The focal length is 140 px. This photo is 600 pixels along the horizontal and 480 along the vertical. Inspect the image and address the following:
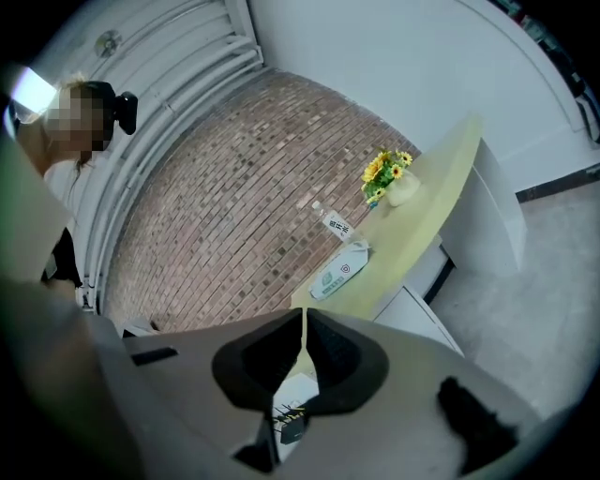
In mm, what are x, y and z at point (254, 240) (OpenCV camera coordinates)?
(-298, -4, 850)

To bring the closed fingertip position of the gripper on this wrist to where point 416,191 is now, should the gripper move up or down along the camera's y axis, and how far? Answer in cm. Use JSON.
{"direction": "up", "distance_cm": 20.3}

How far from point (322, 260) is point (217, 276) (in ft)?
2.25

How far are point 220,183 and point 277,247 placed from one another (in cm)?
63.2

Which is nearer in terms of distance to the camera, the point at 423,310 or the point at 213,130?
the point at 423,310

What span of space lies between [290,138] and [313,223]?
66.0cm

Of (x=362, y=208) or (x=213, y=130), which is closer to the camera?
(x=362, y=208)

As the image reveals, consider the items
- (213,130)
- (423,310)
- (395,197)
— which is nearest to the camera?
(423,310)

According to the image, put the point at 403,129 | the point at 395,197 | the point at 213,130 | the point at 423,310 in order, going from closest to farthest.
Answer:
the point at 423,310 < the point at 395,197 < the point at 403,129 < the point at 213,130

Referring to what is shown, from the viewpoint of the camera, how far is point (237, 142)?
91.0 cm

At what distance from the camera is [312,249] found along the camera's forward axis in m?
0.83

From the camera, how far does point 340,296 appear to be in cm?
29.2

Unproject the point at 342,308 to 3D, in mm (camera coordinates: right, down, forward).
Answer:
(74, 126, 245)

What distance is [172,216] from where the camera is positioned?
0.90 meters

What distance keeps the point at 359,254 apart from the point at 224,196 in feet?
3.10

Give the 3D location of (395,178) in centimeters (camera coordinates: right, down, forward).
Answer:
(27.2, -18.5, 35.6)

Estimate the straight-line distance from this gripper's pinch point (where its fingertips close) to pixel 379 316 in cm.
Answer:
26.6

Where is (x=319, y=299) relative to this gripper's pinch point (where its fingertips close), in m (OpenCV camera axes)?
(0.050, 0.101, 0.249)

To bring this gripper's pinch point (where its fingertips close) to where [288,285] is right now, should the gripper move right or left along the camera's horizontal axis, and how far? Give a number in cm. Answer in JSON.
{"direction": "left", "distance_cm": 8.0}

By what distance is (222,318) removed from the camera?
827 mm

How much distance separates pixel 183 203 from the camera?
0.90m

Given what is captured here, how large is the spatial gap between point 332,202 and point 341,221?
39.9cm

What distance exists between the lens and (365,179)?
1.408 ft

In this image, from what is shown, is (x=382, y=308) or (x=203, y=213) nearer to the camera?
(x=382, y=308)

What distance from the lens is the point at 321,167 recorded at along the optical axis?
866 mm

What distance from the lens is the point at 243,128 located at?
91.9cm

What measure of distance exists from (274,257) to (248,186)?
0.50 m
